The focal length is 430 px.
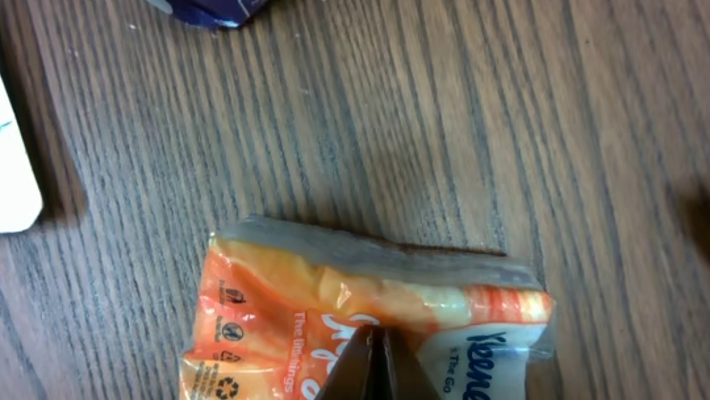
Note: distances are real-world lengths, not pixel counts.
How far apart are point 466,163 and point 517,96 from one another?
0.077 feet

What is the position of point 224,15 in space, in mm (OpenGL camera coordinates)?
(-33, 46, -107)

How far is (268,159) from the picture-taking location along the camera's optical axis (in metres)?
0.12

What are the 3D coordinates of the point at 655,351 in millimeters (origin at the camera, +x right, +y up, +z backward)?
(84, -42, -114)

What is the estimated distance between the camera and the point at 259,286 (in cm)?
8.7

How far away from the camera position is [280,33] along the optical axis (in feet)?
0.38

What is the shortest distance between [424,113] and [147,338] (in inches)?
3.81

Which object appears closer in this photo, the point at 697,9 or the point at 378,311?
the point at 378,311

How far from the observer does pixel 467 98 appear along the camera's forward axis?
0.380 ft

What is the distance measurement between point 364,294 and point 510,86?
0.233 feet

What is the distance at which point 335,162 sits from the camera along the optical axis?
117 millimetres

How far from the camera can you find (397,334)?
8.8cm

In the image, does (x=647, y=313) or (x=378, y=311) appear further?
(x=647, y=313)

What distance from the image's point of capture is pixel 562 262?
4.52 inches

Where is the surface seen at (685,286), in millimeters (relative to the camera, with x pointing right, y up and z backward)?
(92, -24, -114)

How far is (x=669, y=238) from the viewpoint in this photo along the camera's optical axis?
0.374 ft

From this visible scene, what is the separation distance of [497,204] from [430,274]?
31mm

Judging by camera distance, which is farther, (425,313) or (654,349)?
(654,349)

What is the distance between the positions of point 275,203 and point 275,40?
0.146 ft

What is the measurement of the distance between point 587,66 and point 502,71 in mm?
24

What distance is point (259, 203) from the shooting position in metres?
0.12
